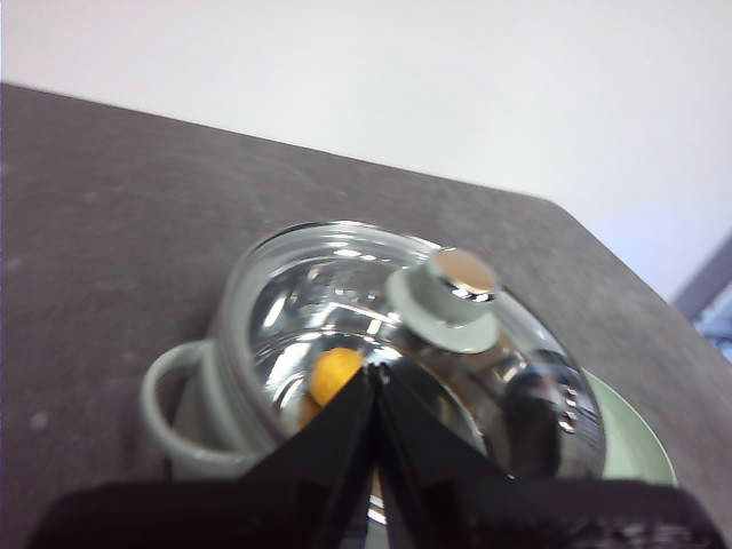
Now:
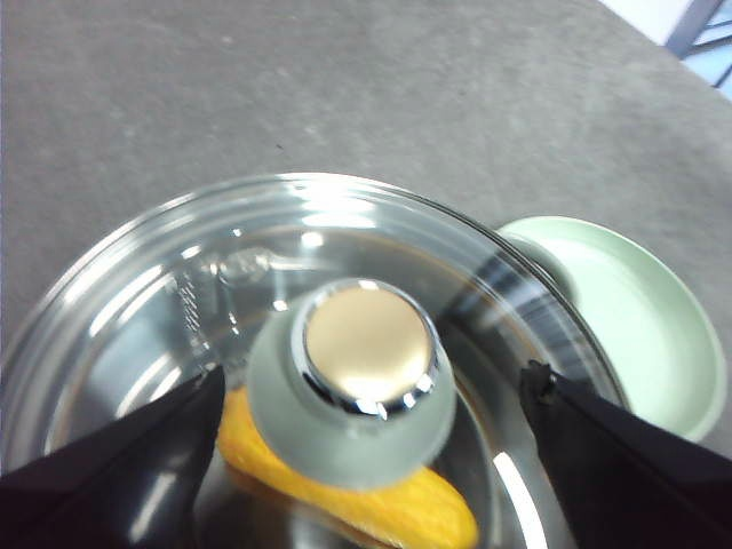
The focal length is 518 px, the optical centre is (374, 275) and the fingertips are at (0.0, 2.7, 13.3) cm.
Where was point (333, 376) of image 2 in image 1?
[451, 278]
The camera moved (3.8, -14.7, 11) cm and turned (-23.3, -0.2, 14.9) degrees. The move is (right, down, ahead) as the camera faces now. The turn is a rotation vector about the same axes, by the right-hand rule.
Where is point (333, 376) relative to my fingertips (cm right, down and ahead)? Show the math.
Match in image 1: (451, 278)
Lens distortion: small
With the camera's turn undone = (451, 278) rotated by (23.3, 0.2, -14.9) degrees = (429, 35)
Disparity in y = 35 - 376 = -341 px
Pixels from centre = 35 - 275 = -240 px
Depth = (focal length * move down - pixels from centre * move ahead) / disparity = (518 * (-14.7) - (-240) * 11) / (-341) = (-7614.6 - (-2640)) / (-341) = -4974.6 / (-341) = 14.6 cm
Right of the camera = (x - centre x) * depth / focal length = (333 - 374) * 14.6 / 518 = -1.2 cm
Down from the camera = (y - centre y) * depth / focal length = (376 - 275) * 14.6 / 518 = 2.8 cm
Offset = (right, down, depth) - fingertips = (-1.2, 2.8, 14.6) - (0.0, 2.7, 13.3) = (-1.2, 0.1, 1.3) cm
Would the fingertips close on that exact spot? maybe
